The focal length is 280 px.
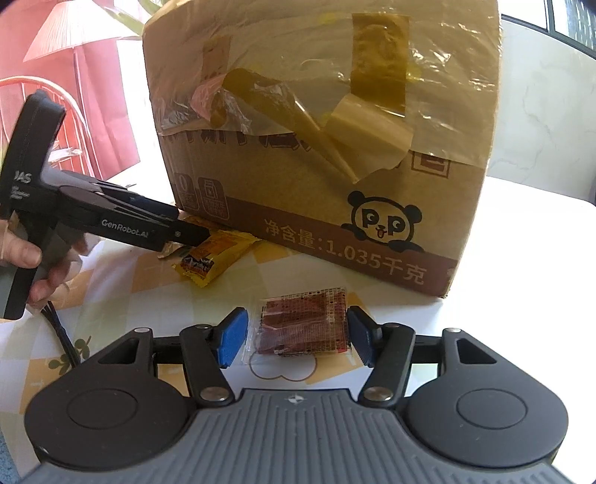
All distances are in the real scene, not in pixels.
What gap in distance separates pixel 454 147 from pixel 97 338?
264 mm

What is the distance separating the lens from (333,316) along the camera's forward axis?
0.469ft

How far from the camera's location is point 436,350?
0.082 m

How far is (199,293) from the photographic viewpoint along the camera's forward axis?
200 millimetres

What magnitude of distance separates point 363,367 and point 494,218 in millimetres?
235

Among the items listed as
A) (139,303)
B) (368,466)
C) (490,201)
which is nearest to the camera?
(368,466)

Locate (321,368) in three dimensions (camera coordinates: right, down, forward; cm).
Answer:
(1.4, 6.8, 14.5)

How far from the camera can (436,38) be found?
9.0 centimetres

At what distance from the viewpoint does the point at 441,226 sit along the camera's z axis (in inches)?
5.74

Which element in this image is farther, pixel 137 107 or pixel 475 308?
pixel 137 107

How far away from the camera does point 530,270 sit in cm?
18.5

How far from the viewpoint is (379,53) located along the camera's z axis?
0.108 metres

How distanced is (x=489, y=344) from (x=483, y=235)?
0.438 ft

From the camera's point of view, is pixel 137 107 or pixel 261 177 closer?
pixel 261 177

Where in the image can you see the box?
(316, 130)

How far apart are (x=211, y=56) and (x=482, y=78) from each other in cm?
16.9

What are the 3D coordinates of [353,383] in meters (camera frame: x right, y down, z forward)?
(0.031, 0.074, 0.136)

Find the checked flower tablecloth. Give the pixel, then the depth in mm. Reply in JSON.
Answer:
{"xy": [123, 271], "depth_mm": 227}

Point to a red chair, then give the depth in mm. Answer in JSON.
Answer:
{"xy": [74, 123], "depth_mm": 381}

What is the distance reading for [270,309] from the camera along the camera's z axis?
0.541ft
